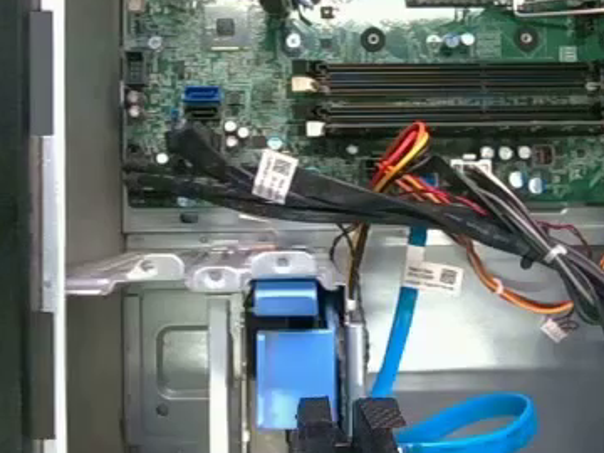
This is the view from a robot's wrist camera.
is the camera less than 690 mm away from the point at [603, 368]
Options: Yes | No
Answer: Yes
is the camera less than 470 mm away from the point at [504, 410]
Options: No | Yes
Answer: Yes
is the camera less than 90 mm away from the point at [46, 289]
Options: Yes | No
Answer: No
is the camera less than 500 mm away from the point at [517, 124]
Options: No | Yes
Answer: Yes
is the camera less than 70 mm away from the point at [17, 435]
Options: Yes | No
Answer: No
